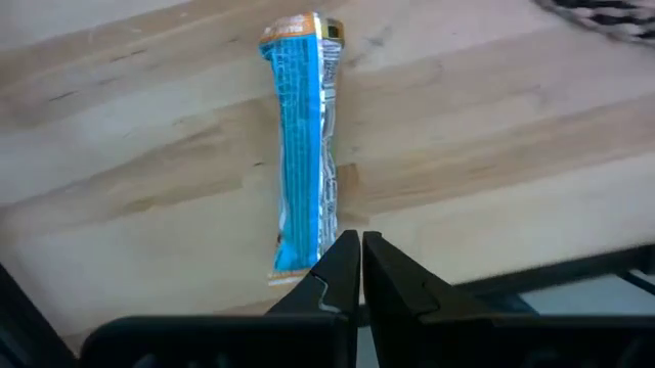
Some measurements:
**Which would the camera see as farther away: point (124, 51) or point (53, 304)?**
point (53, 304)

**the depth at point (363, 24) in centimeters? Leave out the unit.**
14.9

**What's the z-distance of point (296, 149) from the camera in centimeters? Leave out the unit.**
14.6

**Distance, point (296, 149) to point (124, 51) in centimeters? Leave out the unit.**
9.0

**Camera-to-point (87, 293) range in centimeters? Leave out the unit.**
20.4

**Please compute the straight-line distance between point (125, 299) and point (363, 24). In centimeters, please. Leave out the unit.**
21.2

